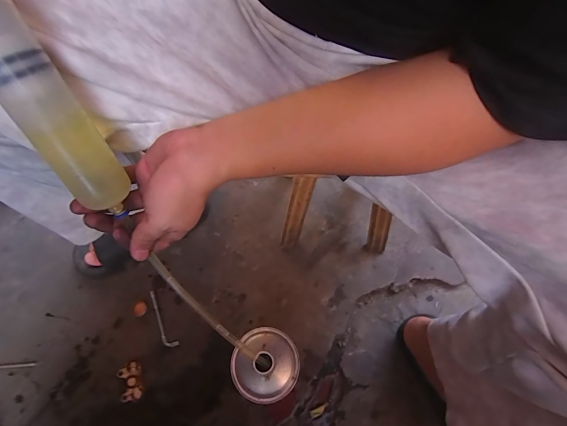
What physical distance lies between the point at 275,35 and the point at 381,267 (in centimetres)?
48.4

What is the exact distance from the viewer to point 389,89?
22.5 centimetres

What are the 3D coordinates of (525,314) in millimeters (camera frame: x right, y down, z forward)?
(183, 77, 237)

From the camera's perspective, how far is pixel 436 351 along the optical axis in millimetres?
445

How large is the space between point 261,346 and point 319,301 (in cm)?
22.9

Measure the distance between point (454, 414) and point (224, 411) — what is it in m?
0.352

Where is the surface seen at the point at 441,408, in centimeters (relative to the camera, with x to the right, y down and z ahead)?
(27.1, 33.4, 53.6)

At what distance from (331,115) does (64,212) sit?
1.340 ft

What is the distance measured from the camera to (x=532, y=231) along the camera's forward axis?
20.7cm

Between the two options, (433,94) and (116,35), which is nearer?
(433,94)

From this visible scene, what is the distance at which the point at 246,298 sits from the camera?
613 mm

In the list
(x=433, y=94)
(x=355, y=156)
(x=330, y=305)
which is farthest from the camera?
(x=330, y=305)

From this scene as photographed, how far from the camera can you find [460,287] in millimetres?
625

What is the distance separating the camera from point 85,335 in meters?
0.584

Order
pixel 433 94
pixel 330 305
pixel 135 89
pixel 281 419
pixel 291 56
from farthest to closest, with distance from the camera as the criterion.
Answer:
pixel 330 305
pixel 281 419
pixel 291 56
pixel 135 89
pixel 433 94

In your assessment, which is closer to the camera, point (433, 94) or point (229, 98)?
point (433, 94)

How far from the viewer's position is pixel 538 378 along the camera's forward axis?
0.252 meters

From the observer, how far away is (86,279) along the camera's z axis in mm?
620

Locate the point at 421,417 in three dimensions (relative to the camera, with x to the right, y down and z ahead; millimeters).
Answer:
(233, 346, 528)

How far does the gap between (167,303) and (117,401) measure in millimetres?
172

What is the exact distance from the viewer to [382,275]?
63.0cm

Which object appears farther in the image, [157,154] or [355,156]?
[157,154]

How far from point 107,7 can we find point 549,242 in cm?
37.6
